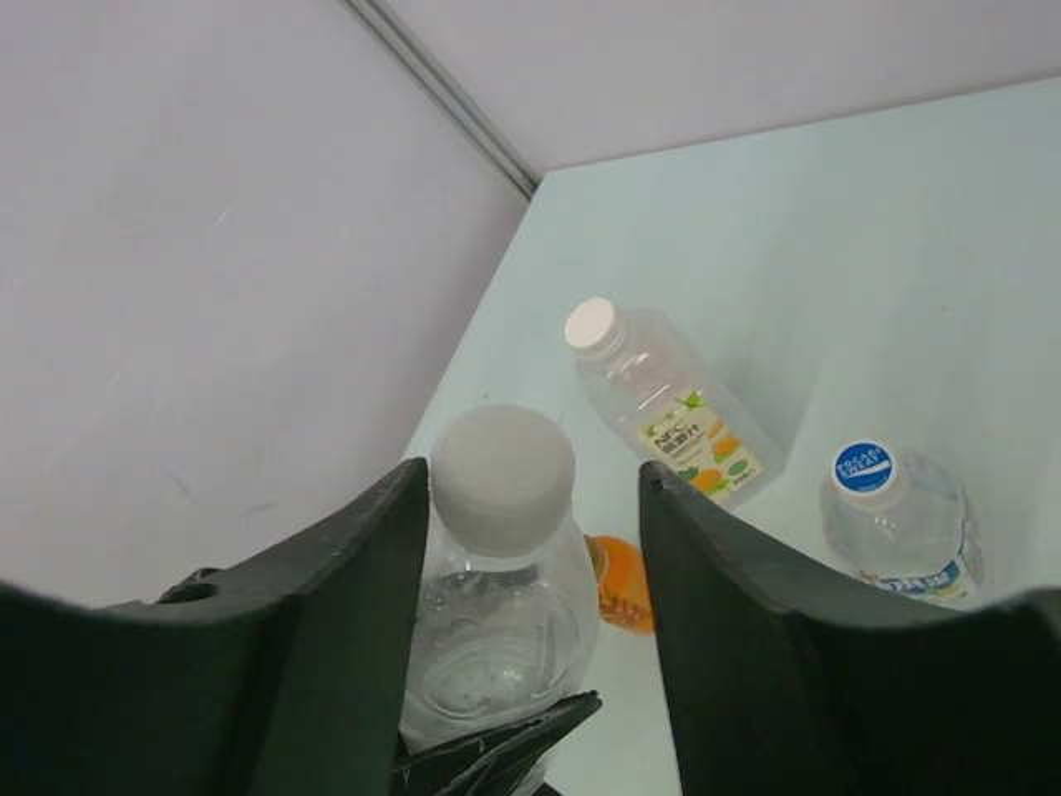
In a largest-first ranking, would it be wrong to place the large bottle located at (647, 380) ahead of the small round white plastic cap located at (591, 324)?
A. no
B. yes
A
A tally swapped the sizes of the two items. Which item, the small round white plastic cap located at (591, 324) or the large bottle located at (647, 380), did it record as the large one?
A. the small round white plastic cap
B. the large bottle
A
